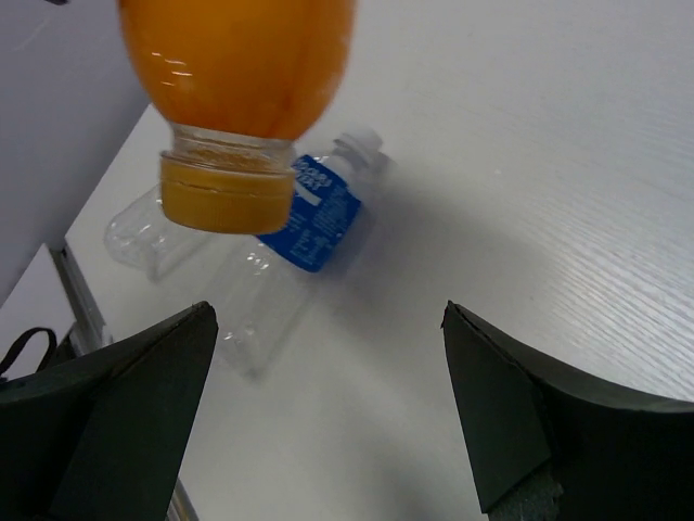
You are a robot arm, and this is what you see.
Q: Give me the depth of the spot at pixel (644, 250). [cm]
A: Around 23.2 cm.
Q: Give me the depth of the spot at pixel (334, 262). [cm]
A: Around 34.0 cm.
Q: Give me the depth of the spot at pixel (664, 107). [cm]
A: Around 24.6 cm.
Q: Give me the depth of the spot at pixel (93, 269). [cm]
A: Around 53.7 cm.
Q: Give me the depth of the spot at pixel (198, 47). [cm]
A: Around 10.9 cm.
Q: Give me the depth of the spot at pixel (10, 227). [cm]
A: Around 59.6 cm.
